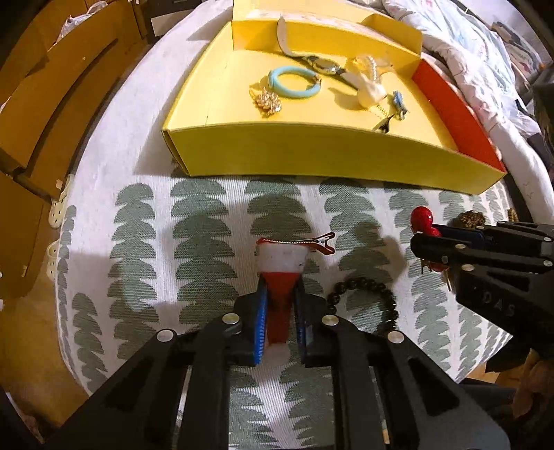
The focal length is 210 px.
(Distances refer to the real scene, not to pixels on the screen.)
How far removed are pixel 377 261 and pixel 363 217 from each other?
0.129ft

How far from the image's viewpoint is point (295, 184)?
0.180 metres

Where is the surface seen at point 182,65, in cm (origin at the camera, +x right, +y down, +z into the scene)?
(-13.2, -22.1, 21.2)

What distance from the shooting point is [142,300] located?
13.0 cm

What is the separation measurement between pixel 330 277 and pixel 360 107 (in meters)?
0.181

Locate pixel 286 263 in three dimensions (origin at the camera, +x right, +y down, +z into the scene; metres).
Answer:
(0.004, 0.020, 0.110)

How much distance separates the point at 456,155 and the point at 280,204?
15.7 cm

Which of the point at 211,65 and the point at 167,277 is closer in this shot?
the point at 167,277

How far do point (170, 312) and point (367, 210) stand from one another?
0.179m

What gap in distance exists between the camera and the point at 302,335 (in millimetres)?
73

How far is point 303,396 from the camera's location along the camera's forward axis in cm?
12.0

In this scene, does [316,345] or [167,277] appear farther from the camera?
[167,277]

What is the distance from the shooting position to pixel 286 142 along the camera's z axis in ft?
0.427

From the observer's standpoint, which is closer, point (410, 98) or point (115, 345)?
point (115, 345)

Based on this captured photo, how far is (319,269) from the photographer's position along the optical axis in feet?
0.523

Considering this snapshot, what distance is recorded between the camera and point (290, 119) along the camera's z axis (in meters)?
0.183

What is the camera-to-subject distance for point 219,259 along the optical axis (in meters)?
0.152

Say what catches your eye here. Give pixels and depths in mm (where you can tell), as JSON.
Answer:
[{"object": "white shell clip", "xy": [370, 91], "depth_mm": 170}, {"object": "black bead bracelet", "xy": [366, 298]}, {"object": "watch", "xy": [323, 64], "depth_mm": 216}, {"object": "tree-patterned cloth", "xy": [201, 242], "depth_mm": 154}, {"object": "blue bangle", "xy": [294, 82]}, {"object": "gold brooch", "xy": [267, 101], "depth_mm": 186}]
